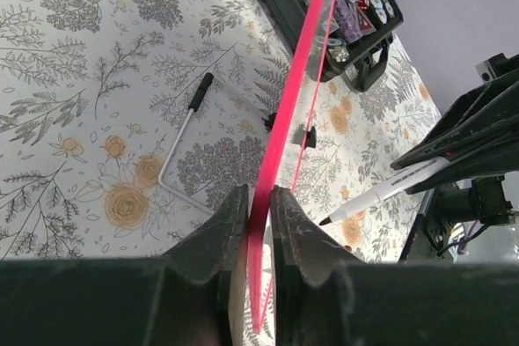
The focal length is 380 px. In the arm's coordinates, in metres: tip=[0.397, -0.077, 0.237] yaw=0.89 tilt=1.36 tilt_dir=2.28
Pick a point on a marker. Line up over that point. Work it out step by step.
Marker: at (413, 174)
Where the gripper would land: (88, 258)
Offset right in the picture ~ 0.101 m
Offset up in the picture ~ 0.030 m
Picture right, in the arm's axes = (cos(yaw), sin(yaw)) = (cos(0.89), sin(0.89)) = (0.629, 0.777)
Picture up, in the arm's axes = (-sin(yaw), cos(yaw)) = (-0.777, 0.629)
Move = offset right * picture right + offset up * picture up = 0.101 * (0.629, 0.777) + 0.030 * (-0.777, 0.629) = (0.040, 0.097) m
New position = tip + move = (0.397, -0.077) + (0.040, 0.097) = (0.437, 0.020) m
Distance to move = sqrt(0.040**2 + 0.097**2) = 0.105 m
Lined up before the move (within 0.02 m)? 0.105 >= 0.02, so no
